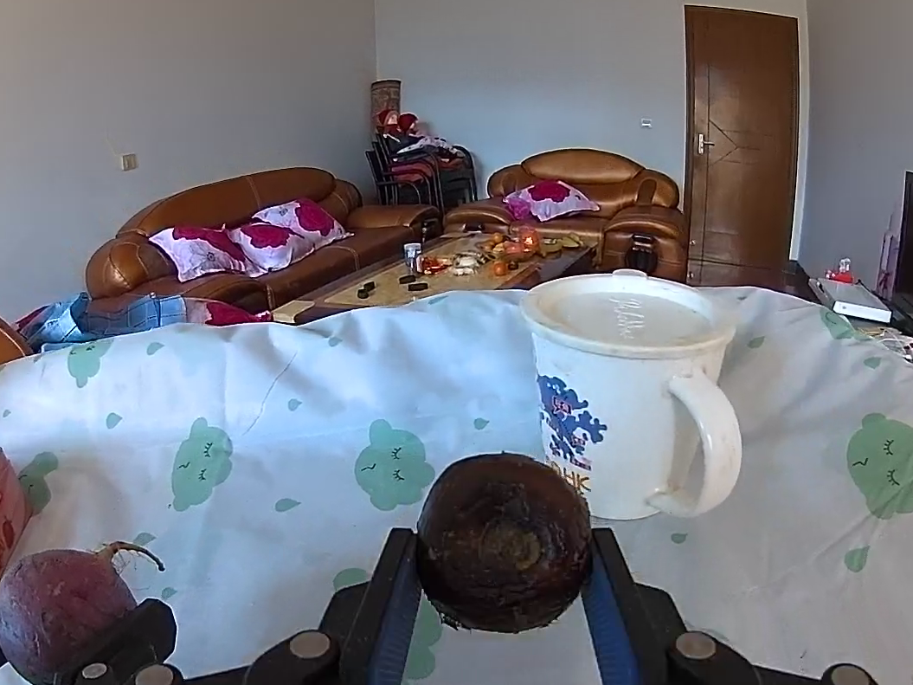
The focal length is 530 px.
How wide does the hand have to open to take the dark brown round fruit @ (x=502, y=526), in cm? 4 centimeters
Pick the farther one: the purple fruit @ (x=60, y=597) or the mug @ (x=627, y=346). That would be the mug.
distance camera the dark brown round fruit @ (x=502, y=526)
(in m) 0.11 meters.
